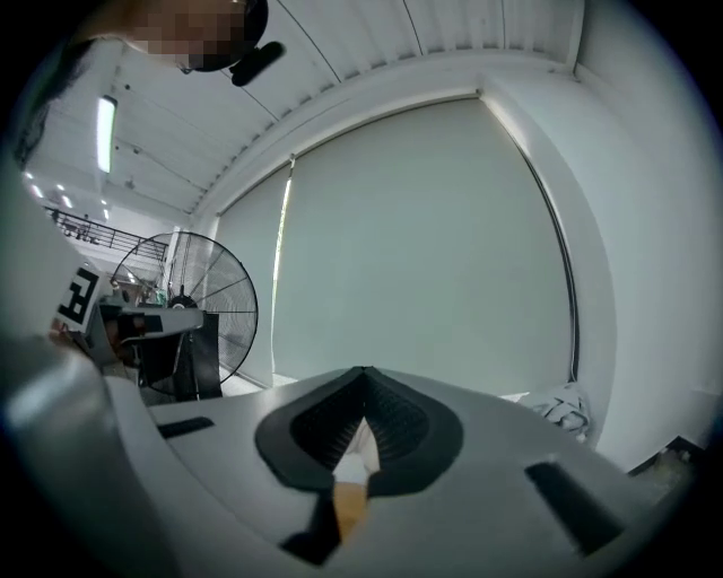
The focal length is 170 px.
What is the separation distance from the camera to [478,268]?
2.271ft

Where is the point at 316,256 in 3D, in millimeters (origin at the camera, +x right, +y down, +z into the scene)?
(-301, -176, 1074)

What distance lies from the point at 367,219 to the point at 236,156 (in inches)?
84.42

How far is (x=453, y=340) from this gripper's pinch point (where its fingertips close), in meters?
0.748

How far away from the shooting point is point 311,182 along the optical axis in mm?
1234

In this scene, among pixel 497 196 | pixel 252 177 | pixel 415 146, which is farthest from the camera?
pixel 252 177

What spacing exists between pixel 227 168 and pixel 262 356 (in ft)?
7.909

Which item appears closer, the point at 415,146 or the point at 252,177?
the point at 415,146

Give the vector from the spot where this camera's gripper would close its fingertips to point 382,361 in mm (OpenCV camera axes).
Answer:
(104, 340, 701)

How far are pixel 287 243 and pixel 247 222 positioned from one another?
2.808ft

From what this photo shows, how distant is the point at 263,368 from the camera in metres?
1.149

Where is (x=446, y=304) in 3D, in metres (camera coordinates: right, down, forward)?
(0.383, 0.093, 0.730)

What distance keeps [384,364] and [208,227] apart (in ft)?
10.143

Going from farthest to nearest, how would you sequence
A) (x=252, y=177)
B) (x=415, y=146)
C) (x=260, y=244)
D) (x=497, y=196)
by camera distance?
(x=252, y=177)
(x=260, y=244)
(x=415, y=146)
(x=497, y=196)

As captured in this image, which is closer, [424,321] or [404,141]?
[424,321]

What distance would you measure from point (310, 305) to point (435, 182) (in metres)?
1.042

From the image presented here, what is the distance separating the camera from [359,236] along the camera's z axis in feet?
3.163

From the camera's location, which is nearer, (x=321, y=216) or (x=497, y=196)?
(x=497, y=196)

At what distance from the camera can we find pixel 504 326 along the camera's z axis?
612mm

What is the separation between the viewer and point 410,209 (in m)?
0.862

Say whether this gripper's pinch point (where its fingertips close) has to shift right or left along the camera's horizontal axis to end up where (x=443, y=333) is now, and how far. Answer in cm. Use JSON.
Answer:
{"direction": "right", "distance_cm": 37.3}

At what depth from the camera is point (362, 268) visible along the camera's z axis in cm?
92.9

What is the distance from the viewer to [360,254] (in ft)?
3.099

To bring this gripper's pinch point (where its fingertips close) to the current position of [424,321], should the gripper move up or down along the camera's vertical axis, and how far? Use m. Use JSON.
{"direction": "down", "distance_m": 0.122}

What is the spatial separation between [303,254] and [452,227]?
3.069 feet

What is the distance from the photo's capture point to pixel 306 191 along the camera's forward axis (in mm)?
1237

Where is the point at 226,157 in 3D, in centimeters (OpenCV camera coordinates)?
(-176.1, -163.2, 152.3)
